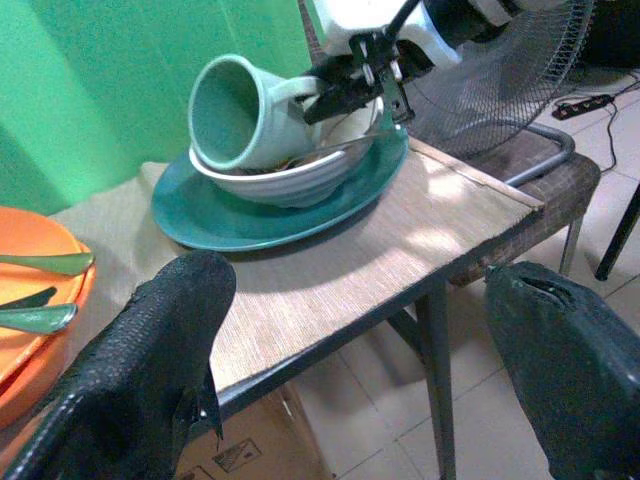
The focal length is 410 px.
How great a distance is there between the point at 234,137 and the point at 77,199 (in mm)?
236

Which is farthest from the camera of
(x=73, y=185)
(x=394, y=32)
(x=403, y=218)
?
(x=73, y=185)

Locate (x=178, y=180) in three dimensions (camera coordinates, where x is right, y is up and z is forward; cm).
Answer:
(-13.5, 5.5, 37.8)

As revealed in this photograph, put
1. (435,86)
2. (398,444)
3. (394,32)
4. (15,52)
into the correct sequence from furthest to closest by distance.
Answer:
(398,444)
(435,86)
(15,52)
(394,32)

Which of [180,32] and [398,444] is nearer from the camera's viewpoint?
[180,32]

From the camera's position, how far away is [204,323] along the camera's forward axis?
8.3 cm

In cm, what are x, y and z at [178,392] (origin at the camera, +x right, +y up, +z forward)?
(-2.5, -2.7, 7.1)

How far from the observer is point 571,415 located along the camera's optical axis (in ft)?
0.22

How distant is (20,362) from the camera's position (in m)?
0.20

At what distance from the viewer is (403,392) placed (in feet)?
2.74

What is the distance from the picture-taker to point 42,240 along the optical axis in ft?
0.94

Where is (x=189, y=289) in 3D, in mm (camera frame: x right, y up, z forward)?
(-25, -9, 76)

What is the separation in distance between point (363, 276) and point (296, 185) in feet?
0.26

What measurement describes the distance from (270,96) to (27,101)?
10.40 inches

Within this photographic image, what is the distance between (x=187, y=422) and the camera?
0.07 metres

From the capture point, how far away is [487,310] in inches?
3.85

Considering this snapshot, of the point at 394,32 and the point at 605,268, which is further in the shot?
the point at 605,268

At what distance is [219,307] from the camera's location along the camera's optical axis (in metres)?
0.09

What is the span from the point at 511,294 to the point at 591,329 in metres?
0.02

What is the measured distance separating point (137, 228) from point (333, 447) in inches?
24.99

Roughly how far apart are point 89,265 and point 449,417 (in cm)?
55.3

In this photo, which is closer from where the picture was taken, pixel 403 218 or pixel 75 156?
pixel 403 218

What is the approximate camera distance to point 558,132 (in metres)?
0.71
